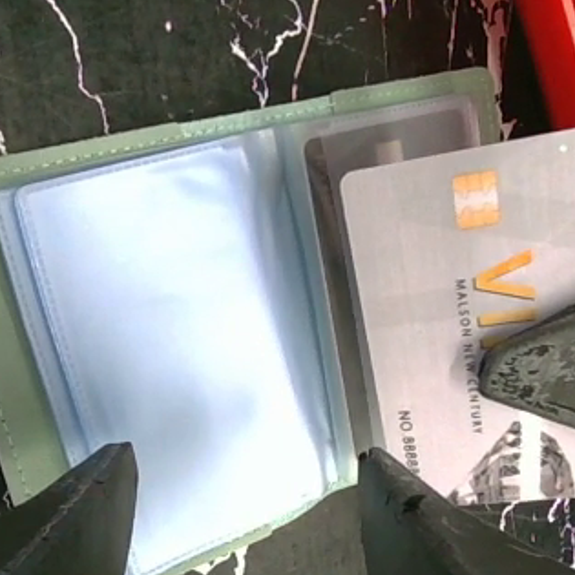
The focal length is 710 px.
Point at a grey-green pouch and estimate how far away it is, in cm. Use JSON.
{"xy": [17, 241], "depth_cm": 14.9}
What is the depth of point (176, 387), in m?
0.17
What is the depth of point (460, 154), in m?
0.14
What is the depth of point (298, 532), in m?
0.20
